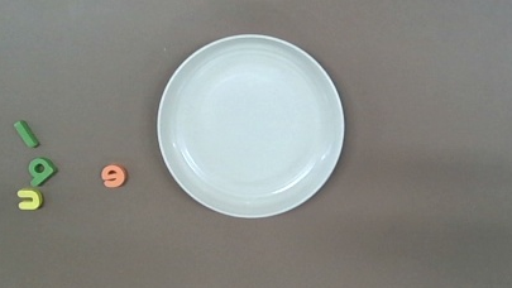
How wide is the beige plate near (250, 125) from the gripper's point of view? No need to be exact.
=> About 20 cm
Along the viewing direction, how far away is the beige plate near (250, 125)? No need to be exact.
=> About 54 cm
